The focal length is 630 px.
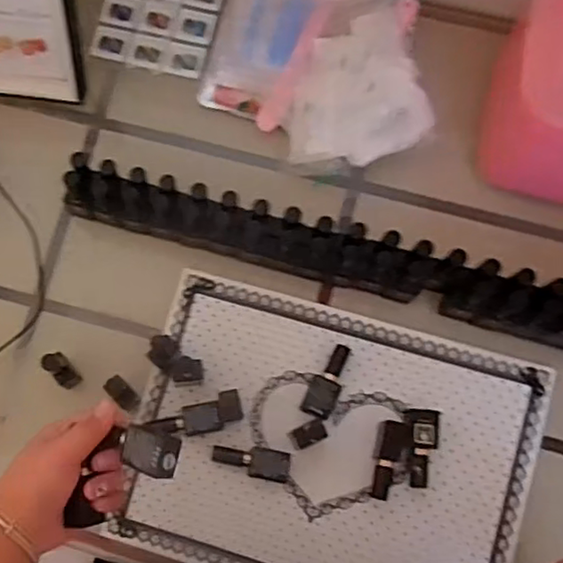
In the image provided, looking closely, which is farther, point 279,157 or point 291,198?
point 279,157

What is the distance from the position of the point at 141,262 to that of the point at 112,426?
33.5 cm

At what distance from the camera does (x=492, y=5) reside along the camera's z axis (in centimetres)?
77.8

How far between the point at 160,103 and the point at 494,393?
1.580 feet

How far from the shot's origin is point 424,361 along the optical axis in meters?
0.69

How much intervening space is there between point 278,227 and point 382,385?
196 millimetres

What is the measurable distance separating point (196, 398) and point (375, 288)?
218 mm

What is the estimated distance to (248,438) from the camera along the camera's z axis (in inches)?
25.63

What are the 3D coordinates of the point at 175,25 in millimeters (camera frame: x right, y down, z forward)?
(-127, -286, 760)

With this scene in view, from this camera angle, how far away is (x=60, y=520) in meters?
0.45

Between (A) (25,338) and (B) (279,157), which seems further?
(B) (279,157)

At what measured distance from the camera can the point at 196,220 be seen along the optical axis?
65.3 cm

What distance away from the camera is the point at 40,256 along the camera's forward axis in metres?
0.68

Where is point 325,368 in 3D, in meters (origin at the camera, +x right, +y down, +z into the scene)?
(0.041, 0.094, 0.673)

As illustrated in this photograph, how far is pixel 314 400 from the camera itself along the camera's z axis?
2.156 feet

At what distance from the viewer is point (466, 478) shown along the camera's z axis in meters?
0.66

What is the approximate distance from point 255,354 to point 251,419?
0.07 metres

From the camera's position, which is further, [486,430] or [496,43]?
[496,43]

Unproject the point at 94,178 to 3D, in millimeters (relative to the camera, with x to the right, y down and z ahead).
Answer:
(-189, -101, 631)

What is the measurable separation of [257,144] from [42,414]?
381 mm

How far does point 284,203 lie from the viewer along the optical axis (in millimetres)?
647
